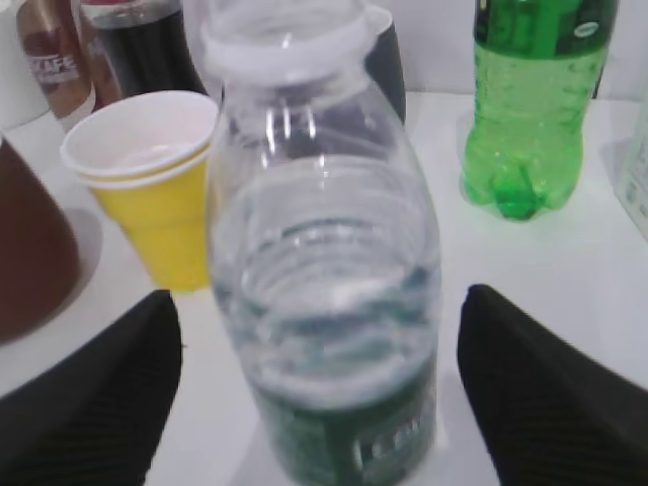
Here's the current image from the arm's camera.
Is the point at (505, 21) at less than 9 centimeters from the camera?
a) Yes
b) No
b
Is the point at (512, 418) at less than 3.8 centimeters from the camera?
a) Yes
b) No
b
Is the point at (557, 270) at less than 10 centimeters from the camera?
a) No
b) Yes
a
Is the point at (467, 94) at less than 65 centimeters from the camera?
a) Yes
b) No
a
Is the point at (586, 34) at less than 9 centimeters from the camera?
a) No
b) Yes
a
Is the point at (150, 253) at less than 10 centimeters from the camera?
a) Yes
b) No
b
